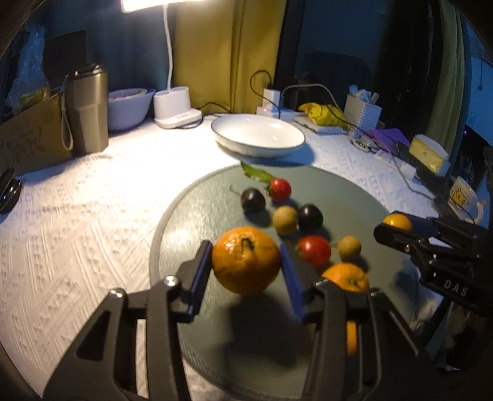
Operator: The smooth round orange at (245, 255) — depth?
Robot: 9.9 cm
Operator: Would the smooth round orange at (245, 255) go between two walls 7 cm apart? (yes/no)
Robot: yes
